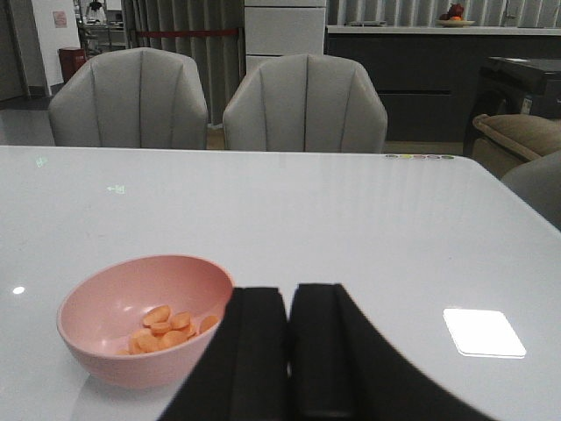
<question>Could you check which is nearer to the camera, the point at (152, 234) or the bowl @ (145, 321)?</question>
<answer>The bowl @ (145, 321), I think.</answer>
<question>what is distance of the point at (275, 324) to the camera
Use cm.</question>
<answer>About 9.8 cm from the camera.</answer>
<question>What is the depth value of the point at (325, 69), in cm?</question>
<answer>It's 124.4 cm away.</answer>
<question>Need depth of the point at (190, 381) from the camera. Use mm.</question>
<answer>77 mm or so.</answer>
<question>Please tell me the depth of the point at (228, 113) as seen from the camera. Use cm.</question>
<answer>Somewhere near 118.5 cm.</answer>
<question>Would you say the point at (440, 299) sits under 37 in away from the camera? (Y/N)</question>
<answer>Y</answer>
